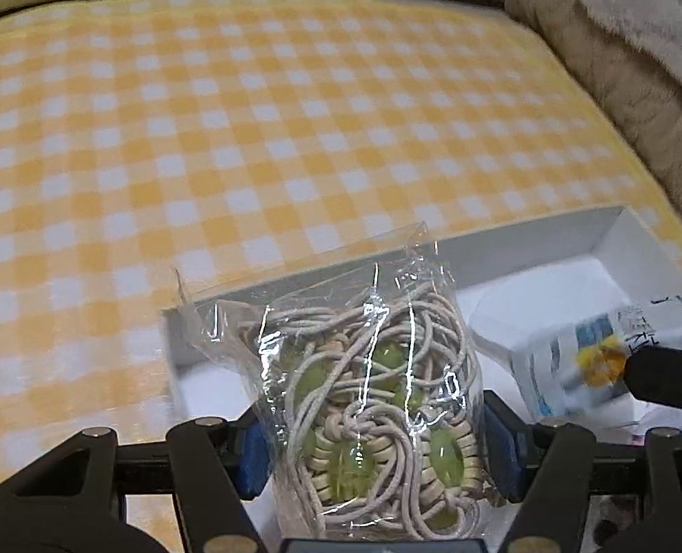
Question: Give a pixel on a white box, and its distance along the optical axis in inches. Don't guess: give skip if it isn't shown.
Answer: (535, 246), 12.5 in

